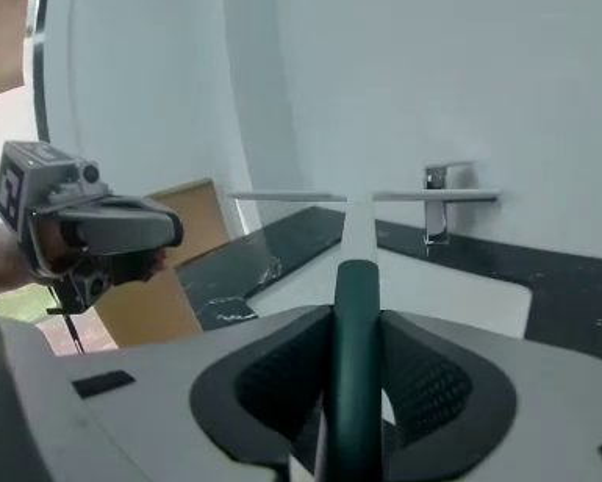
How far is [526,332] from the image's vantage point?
224mm

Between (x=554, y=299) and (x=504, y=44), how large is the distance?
453 millimetres

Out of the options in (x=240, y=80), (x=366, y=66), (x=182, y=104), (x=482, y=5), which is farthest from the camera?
(x=182, y=104)

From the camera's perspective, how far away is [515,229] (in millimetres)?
355

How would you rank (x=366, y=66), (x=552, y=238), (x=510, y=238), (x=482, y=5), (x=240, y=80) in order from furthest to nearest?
1. (x=240, y=80)
2. (x=366, y=66)
3. (x=510, y=238)
4. (x=552, y=238)
5. (x=482, y=5)

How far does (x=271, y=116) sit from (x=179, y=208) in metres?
0.54

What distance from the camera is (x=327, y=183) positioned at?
30.02 inches

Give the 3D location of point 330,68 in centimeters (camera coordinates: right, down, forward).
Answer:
(6.0, -47.4, 54.4)

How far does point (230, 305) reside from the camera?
1.551 feet

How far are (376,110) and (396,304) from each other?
0.45m

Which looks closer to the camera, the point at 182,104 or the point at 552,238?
the point at 552,238

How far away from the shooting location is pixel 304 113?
0.71m

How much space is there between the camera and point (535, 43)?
0.18m

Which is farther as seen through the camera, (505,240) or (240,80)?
(240,80)

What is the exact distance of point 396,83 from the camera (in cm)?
42.4

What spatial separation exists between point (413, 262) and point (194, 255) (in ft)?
3.00

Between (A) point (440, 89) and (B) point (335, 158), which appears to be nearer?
(A) point (440, 89)

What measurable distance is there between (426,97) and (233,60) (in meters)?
0.58

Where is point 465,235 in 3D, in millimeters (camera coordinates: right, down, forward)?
(367, 1, 454)

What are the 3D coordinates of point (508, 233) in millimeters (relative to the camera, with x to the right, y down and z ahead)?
(422, 4, 370)

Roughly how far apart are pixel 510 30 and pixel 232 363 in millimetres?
550

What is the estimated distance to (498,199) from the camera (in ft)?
1.19

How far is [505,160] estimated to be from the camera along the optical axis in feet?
1.05
